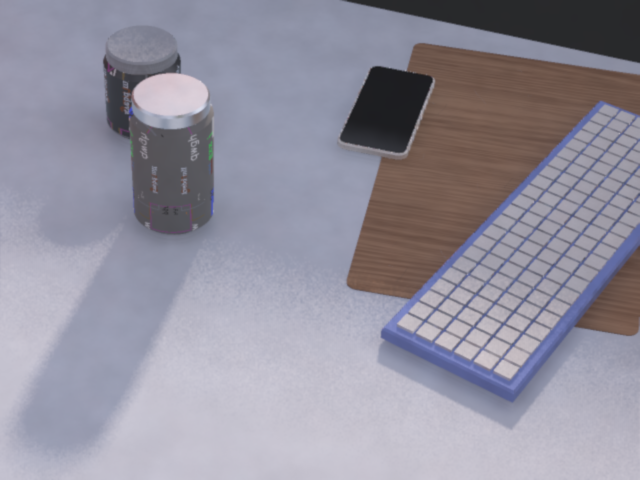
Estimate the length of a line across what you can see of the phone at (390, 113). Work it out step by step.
True size ≈ 7.5 cm
Edges: (355, 100), (419, 124)
Size in pixels = √((419 - 355)² + (124 - 100)²) = 68 px
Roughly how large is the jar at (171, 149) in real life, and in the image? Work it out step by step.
True size ≈ 14.9 cm
Edges: (171, 73), (171, 234)
Size in pixels = 234 - 73 = 161 px
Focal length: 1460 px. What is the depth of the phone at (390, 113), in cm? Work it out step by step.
Depth = focal length · true size / size in pixels = 1460 · 7.5 / 68 = 161.0 cm
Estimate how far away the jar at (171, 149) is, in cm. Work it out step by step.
Depth = focal length · true size / size in pixels = 1460 · 14.9 / 161 = 135.1 cm
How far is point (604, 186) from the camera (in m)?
1.42
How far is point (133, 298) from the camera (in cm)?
129.3
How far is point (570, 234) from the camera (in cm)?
135.9
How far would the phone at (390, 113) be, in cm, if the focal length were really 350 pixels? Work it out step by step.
Depth = focal length · true size / size in pixels = 350 · 7.5 / 68 = 38.6 cm
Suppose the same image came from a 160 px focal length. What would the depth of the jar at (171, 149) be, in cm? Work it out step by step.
Depth = focal length · true size / size in pixels = 160 · 14.9 / 161 = 14.8 cm
